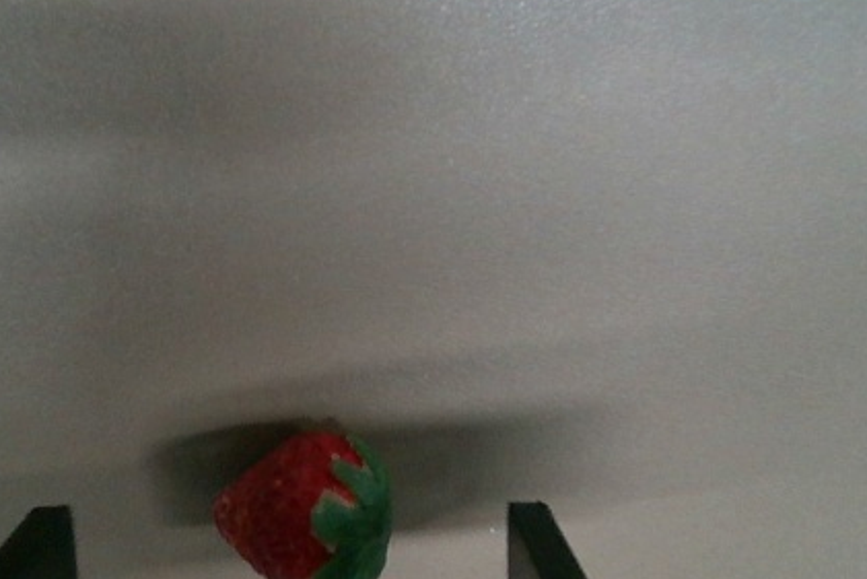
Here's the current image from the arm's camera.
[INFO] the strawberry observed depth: 147 mm
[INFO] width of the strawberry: 31 mm
